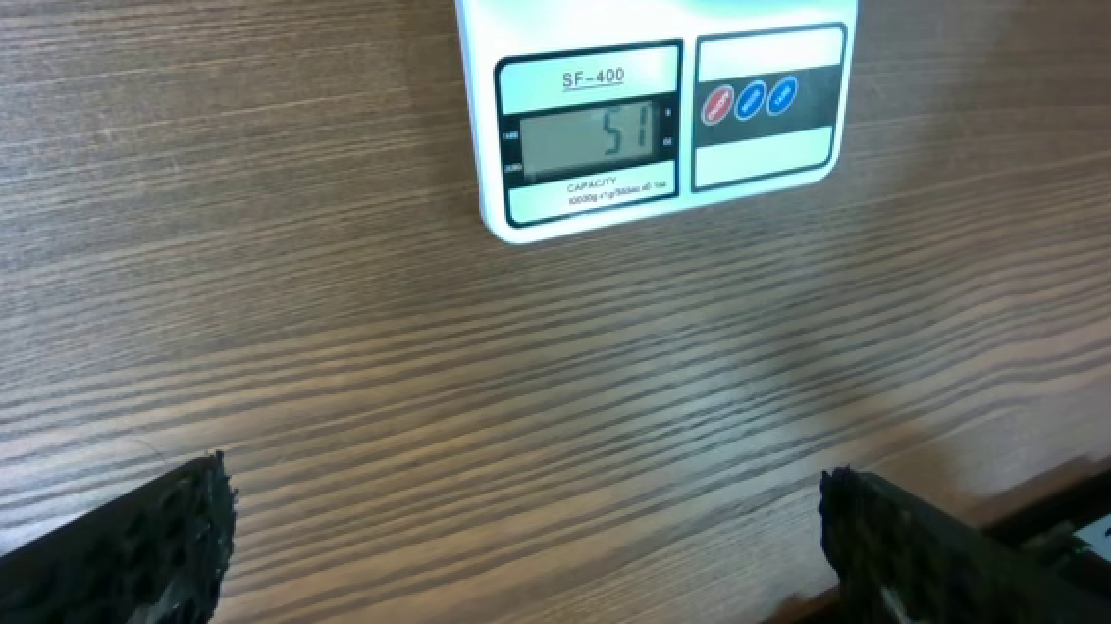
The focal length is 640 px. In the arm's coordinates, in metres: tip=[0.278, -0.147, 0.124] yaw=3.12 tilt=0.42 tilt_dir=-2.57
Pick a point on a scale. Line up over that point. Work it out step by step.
Scale: pixel (656, 63)
Going straight down, the gripper lands at: (399, 282)
Offset right in the image ≈ 0.084 m
Offset up in the image ≈ 0.074 m
Image right, in the arm's axes = (cos(yaw), sin(yaw)) = (cos(3.12), sin(3.12)) = (-1.000, 0.022)
Image up, in the arm's axes = (-sin(yaw), cos(yaw)) = (-0.022, -1.000)
Move = offset right × image right + offset up × image up = 0.084 × (-1.000, 0.022) + 0.074 × (-0.022, -1.000) = (-0.086, -0.072) m
Goal = tip + move = (0.278, -0.147) + (-0.086, -0.072) = (0.192, -0.219) m
Distance to move = √((-0.086)² + (-0.072)²) = 0.112 m
Lined up before moving (within 0.02 m)? 0.112 ≥ 0.02, so no
